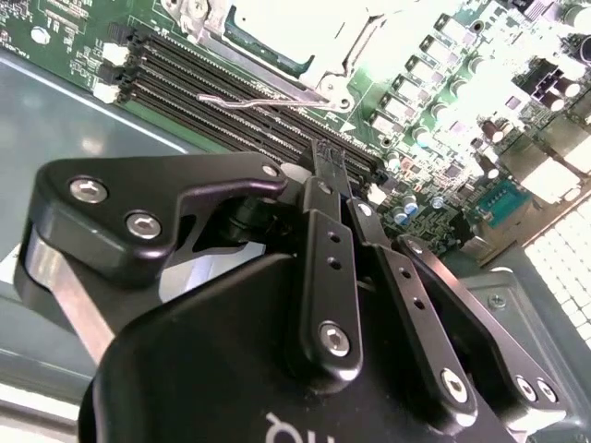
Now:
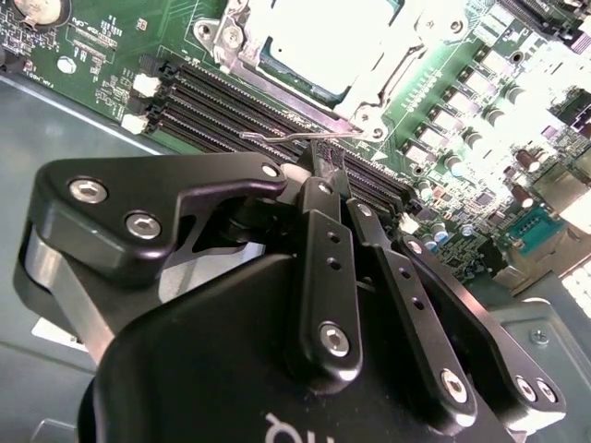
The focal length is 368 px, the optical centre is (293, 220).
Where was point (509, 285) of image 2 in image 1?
[477, 256]
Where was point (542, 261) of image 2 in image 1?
[508, 232]
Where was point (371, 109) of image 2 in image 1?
[336, 78]
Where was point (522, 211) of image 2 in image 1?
[490, 184]
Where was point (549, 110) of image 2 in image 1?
[512, 80]
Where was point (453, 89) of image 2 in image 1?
[416, 59]
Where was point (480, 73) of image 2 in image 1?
[442, 42]
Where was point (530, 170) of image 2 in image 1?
[494, 140]
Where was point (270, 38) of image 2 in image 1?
[233, 7]
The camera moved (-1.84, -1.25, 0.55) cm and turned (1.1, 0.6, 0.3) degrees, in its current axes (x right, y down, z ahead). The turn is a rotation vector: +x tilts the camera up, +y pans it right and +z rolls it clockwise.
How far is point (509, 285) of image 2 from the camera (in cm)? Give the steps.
Match in image 1: (477, 256)
Lens distortion: small
Without the rotation = (477, 256) rotated by (-1.1, -0.6, -0.3) degrees = (473, 262)
Disparity in x = 473 - 509 = -36 px
Pixels from centre = 473 - 293 = 180 px
Depth = (focal length * move right - pixels from centre * move ahead) / disparity = (368 * (-1.84) - 180 * 0.55) / (-36) = (-677.12 - 99) / (-36) = -776.12 / (-36) = 21.6 cm
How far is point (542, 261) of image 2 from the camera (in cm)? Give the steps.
Match in image 1: (508, 232)
Lens distortion: small
Without the rotation = (508, 232) rotated by (-1.1, -0.6, -0.3) degrees = (503, 238)
Disparity in x = 503 - 542 = -39 px
Pixels from centre = 503 - 293 = 210 px
Depth = (focal length * move right - pixels from centre * move ahead) / disparity = (368 * (-1.84) - 210 * 0.55) / (-39) = (-677.12 - 115.5) / (-39) = -792.62 / (-39) = 20.3 cm
